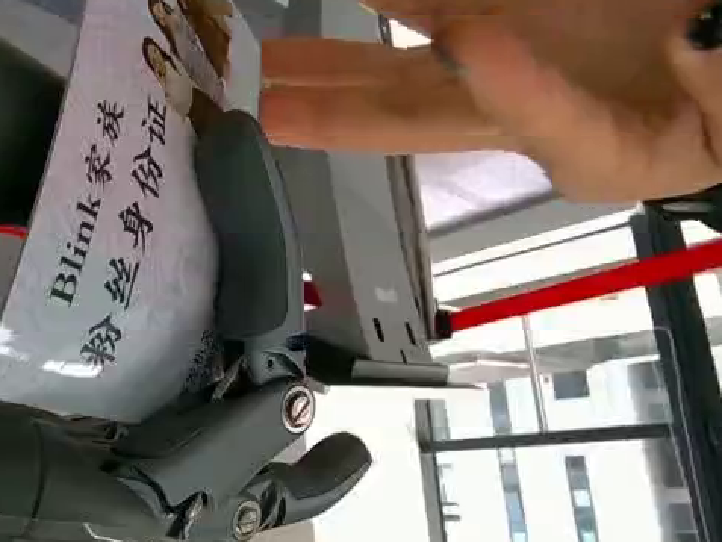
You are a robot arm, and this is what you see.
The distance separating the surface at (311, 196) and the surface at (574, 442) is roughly 272.8 cm.
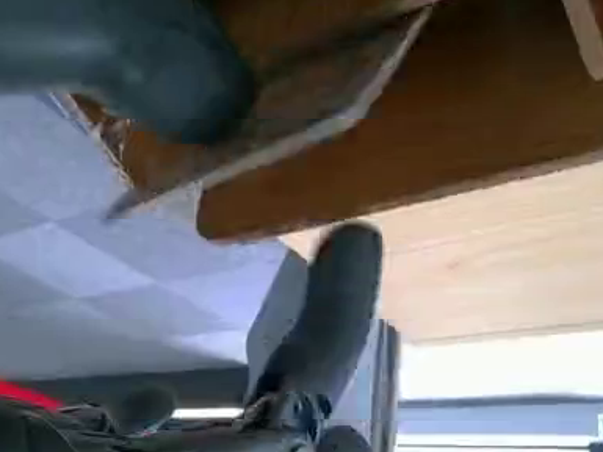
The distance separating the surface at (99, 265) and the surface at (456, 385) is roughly 178.6 cm.
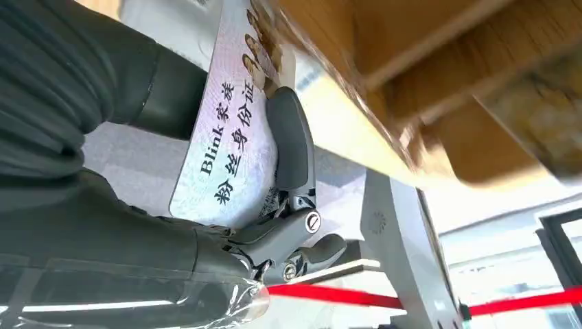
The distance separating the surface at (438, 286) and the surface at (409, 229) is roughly 23.4 cm.
